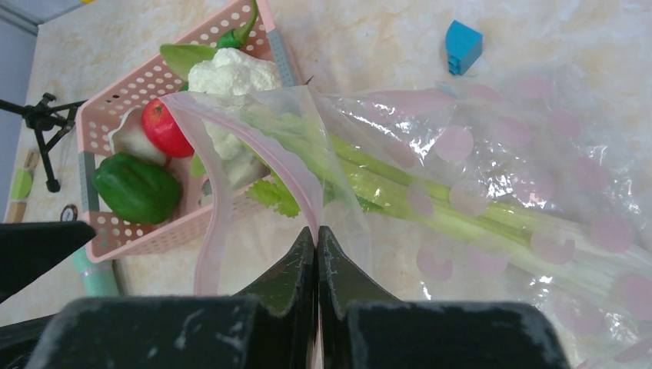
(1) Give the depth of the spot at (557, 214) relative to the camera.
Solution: About 27.2 cm.
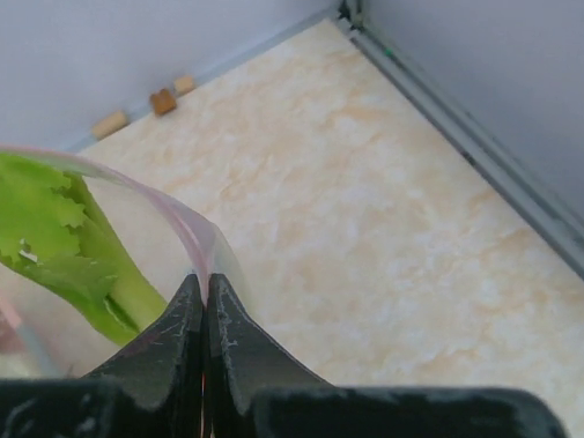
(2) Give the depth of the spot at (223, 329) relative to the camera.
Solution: About 10.0 cm.
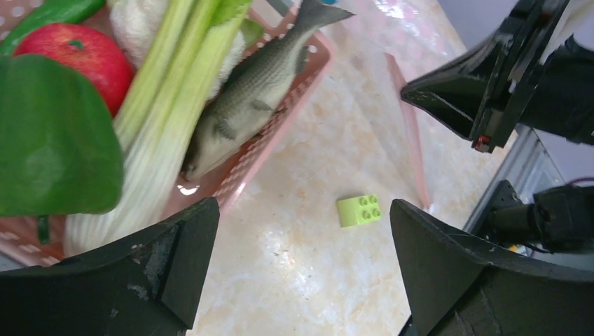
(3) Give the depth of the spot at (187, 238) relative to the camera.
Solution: About 11.1 cm.
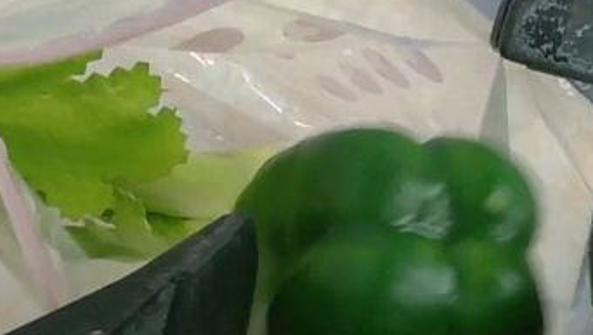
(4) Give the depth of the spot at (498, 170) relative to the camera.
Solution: About 13.8 cm.
